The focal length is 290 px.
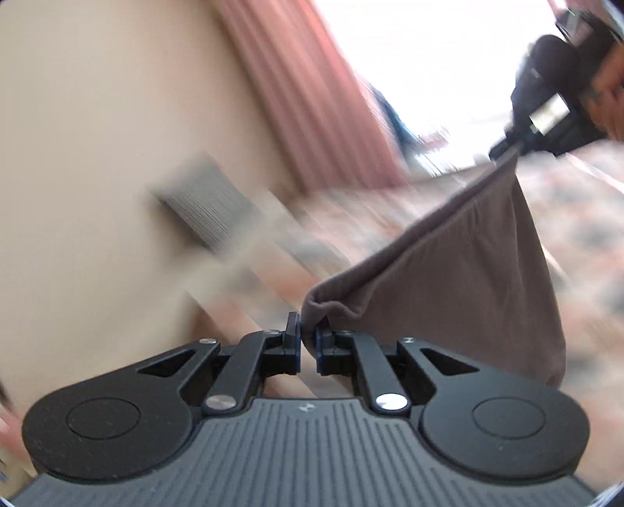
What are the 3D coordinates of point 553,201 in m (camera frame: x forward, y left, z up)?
(0.755, -0.888, 0.164)

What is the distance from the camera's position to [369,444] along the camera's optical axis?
47mm

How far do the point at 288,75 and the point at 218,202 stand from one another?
1.089 metres

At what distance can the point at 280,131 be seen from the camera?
6.408 ft

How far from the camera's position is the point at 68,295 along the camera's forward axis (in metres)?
0.765

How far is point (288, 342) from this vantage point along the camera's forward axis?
0.103 m

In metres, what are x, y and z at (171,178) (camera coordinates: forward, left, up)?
(1.253, 0.648, 0.327)

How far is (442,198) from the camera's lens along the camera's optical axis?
3.823ft

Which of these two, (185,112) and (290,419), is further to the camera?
(185,112)

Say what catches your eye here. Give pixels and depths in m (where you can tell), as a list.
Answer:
- pink pleated curtain [304,85]: 1.703 m
- cream wall [97,156]: 0.938 m
- blown-out bright window [429,58]
- garment [460,273]

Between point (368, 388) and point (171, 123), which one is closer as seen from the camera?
point (368, 388)

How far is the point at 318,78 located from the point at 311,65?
0.336ft

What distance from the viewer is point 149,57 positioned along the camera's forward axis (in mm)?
1171

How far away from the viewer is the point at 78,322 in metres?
0.776

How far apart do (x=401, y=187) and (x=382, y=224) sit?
2.723 feet

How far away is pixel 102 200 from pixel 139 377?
120.1cm

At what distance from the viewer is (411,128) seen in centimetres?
214.1

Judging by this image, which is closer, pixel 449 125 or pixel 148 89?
pixel 148 89
